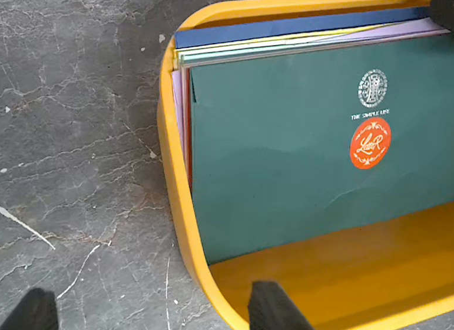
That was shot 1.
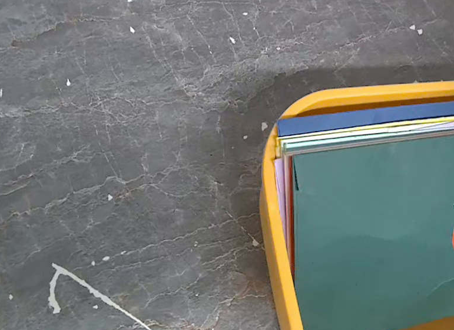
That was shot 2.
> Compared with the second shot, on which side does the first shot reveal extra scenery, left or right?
right
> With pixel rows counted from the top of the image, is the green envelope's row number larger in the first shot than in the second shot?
no
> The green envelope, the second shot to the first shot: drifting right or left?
left
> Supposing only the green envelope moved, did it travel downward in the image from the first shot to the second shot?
yes
